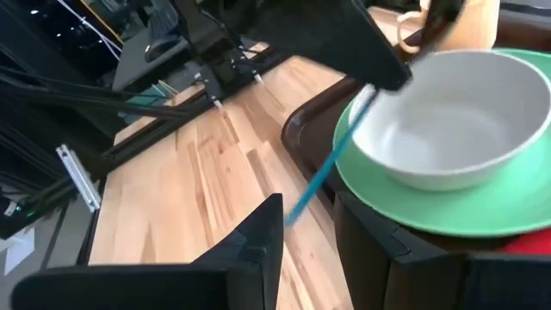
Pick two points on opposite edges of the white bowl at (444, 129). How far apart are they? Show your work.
True span ≈ 16.1 cm
Edge pixels: (391, 174), (523, 60)
Apparent span = sqrt((523 - 391)^2 + (174 - 60)^2) = 174 px
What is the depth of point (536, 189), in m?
0.243
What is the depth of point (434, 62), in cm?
31.5
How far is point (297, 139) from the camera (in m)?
0.431
